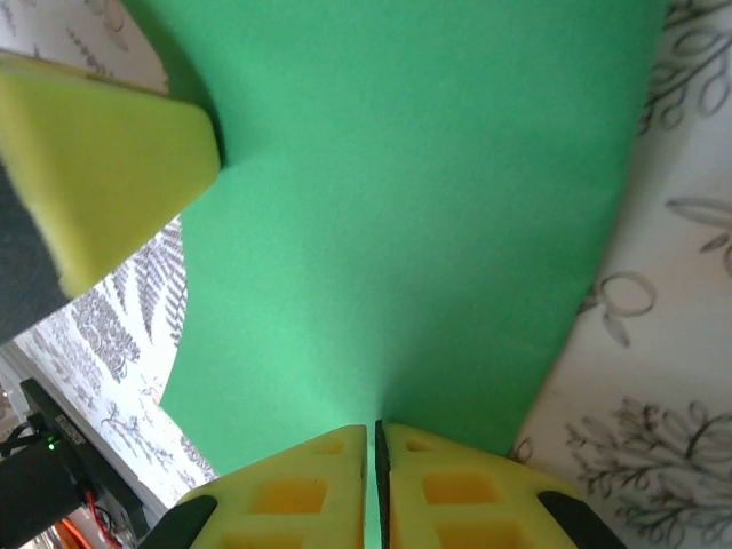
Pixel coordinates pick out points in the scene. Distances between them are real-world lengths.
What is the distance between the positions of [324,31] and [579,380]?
6.4 centimetres

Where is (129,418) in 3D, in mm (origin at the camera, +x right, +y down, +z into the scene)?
(-125, 75, 230)

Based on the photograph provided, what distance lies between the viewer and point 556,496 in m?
0.061

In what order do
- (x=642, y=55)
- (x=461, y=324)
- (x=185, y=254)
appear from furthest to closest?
(x=185, y=254) → (x=461, y=324) → (x=642, y=55)

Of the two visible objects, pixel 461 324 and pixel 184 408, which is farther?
pixel 184 408

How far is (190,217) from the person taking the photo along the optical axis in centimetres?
11.3

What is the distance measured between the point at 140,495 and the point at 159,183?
0.951 feet

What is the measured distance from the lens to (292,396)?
0.112 m

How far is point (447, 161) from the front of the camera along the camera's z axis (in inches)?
2.46

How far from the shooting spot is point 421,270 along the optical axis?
0.237 ft

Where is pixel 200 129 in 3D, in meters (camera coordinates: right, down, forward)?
(-0.033, -0.028, 0.088)

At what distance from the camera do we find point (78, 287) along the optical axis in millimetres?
72

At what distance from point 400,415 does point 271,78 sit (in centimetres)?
6.7

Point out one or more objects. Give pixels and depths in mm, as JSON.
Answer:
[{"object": "paper", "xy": [423, 229], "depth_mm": 69}]

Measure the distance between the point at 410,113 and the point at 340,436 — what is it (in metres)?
0.057

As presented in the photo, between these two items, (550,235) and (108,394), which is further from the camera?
(108,394)

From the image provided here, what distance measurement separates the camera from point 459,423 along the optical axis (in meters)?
0.079

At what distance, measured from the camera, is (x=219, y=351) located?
0.130 m
